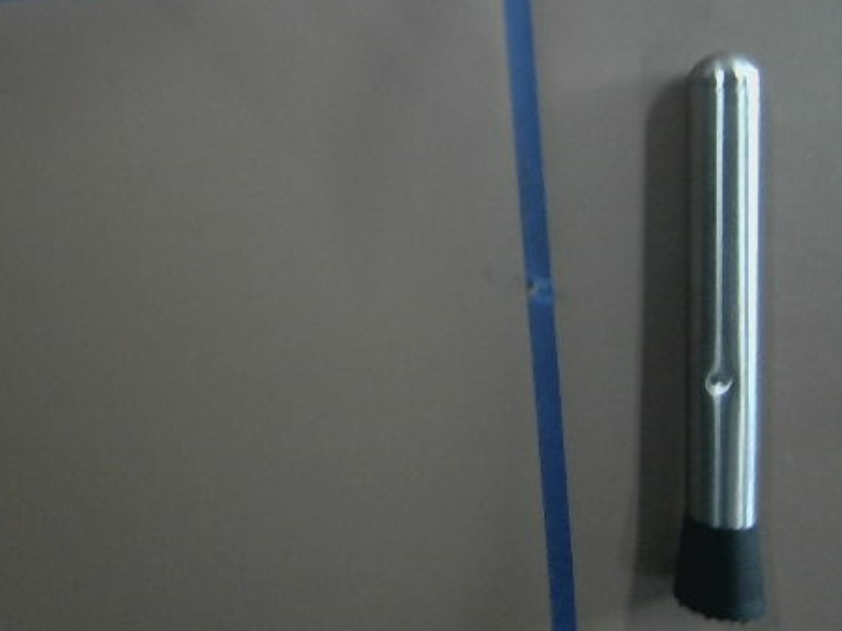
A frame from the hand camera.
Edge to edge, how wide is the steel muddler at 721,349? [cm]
2.6
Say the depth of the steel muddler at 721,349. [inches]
12.8
